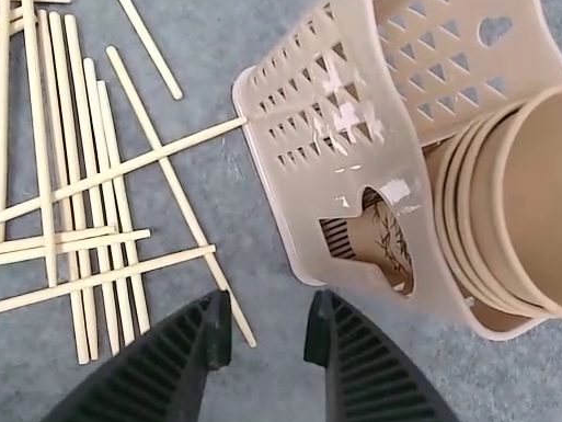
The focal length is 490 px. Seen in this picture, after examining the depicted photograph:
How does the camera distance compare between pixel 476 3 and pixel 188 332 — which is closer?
pixel 188 332

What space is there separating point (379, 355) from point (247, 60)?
247mm

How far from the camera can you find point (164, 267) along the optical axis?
29.1cm

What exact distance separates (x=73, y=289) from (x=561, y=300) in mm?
228

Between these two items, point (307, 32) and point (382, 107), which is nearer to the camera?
point (382, 107)

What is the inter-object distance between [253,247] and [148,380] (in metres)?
0.217

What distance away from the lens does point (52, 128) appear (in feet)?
0.881

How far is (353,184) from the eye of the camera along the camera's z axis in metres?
0.214

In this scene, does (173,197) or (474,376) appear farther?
(474,376)

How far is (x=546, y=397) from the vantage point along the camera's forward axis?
393 millimetres

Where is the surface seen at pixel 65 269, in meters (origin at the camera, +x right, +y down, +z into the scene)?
(-0.120, 0.032, 0.272)

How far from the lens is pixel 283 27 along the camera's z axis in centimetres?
32.4

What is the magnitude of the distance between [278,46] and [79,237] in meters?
0.146

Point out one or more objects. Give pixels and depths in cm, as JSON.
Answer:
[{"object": "chopsticks", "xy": [62, 183], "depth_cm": 26.9}, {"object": "basket", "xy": [314, 128], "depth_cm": 22.9}]

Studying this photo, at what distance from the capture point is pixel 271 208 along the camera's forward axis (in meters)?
0.316

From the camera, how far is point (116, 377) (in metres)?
0.094

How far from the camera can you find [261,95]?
27.6cm

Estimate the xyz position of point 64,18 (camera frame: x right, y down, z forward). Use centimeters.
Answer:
(-12.1, -10.7, 27.8)
